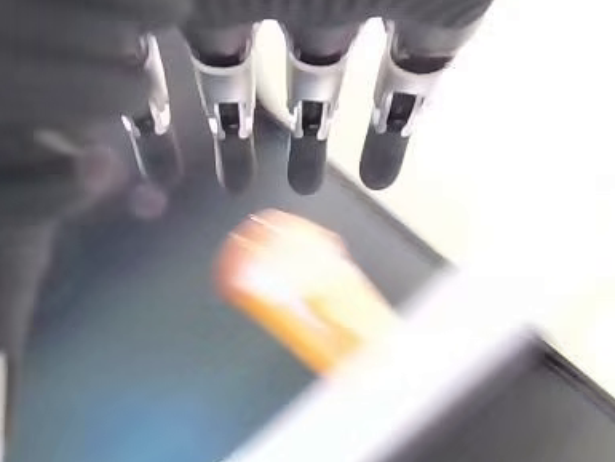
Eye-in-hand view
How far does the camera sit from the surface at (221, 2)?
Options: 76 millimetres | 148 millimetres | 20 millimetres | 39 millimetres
76 millimetres
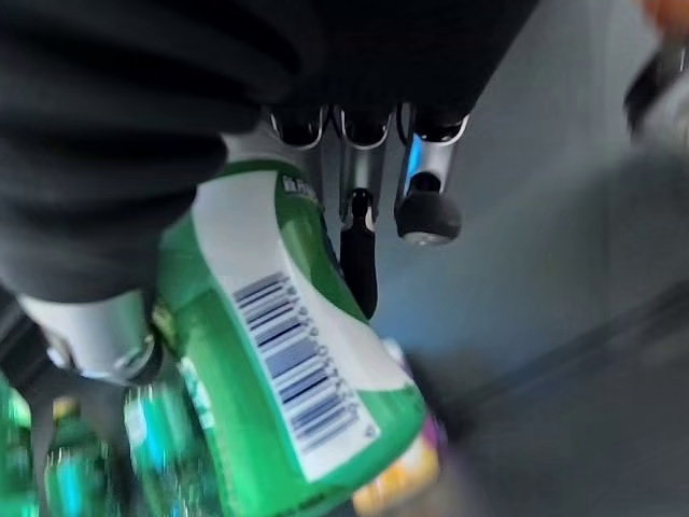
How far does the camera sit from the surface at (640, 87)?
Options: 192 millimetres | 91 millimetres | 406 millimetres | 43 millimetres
192 millimetres
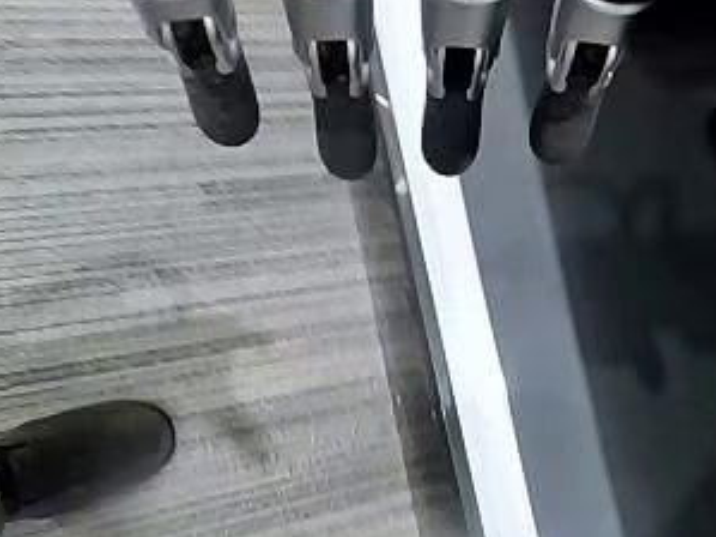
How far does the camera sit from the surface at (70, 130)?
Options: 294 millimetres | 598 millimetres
598 millimetres
